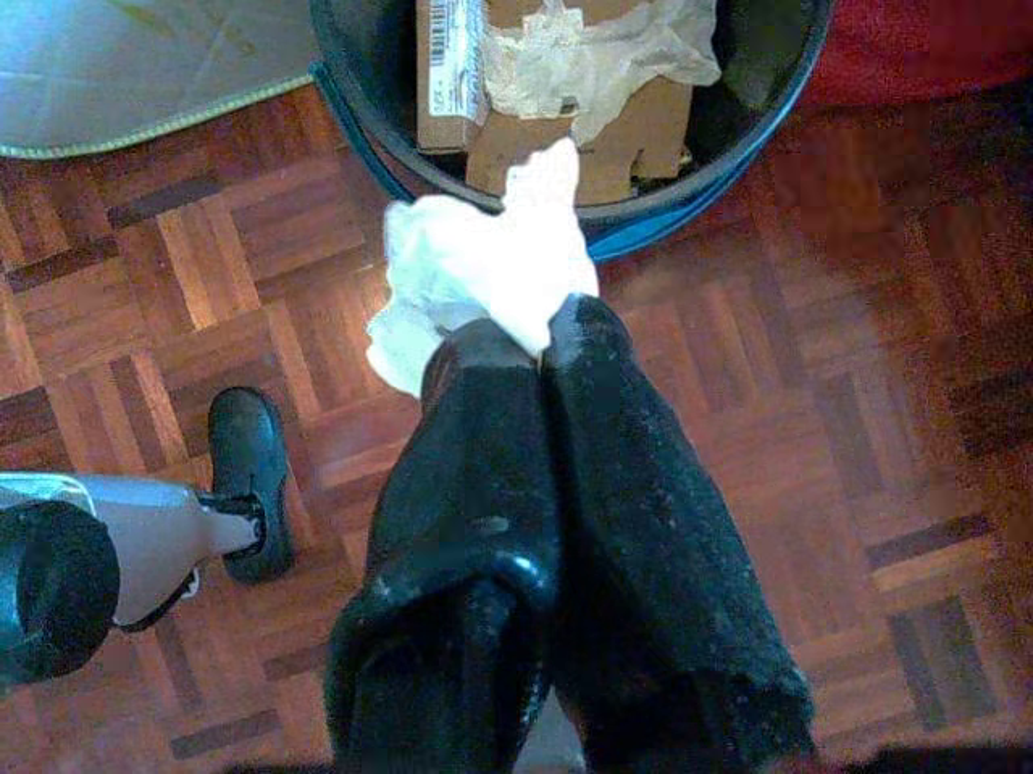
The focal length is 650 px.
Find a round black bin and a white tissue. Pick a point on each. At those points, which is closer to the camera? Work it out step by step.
Round black bin: pixel (751, 60), depth: about 42.0 cm
White tissue: pixel (464, 265), depth: about 8.2 cm
Compare the depths: 8.2 < 42.0
Closer: white tissue
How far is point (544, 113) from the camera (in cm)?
50.0
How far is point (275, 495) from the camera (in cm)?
63.5
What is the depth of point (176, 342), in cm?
66.7
